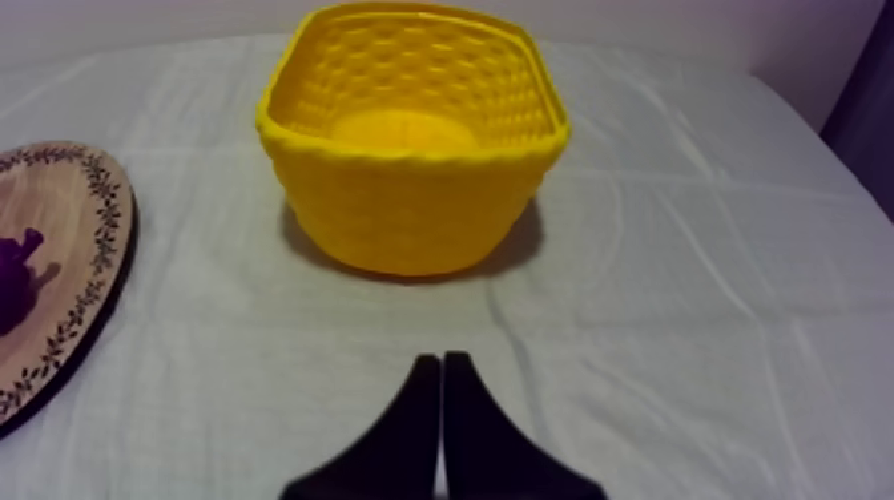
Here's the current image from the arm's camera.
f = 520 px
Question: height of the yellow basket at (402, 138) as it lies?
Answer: 109 mm.

